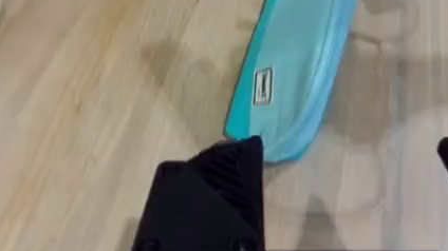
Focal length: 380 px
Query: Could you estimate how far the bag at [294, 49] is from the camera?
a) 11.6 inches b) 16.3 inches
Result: a
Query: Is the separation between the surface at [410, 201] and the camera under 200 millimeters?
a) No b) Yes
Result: a
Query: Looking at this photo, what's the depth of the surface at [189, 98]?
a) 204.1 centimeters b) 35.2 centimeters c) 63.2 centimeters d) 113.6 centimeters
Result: b
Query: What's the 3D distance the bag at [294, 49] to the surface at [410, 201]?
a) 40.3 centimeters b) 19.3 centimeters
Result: b
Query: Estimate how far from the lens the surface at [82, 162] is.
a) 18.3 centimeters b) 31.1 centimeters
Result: b
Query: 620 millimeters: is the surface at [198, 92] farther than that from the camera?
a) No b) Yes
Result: a
